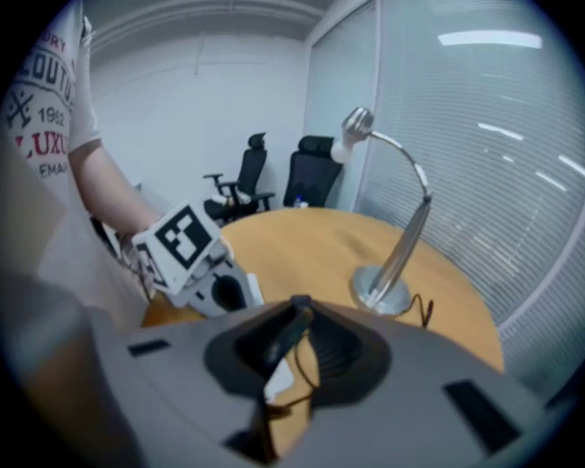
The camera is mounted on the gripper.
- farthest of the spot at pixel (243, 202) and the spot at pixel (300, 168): The spot at pixel (243, 202).
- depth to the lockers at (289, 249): Not in view.
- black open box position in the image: No black open box in view.
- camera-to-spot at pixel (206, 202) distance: 151 cm.
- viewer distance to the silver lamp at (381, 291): 26 cm.
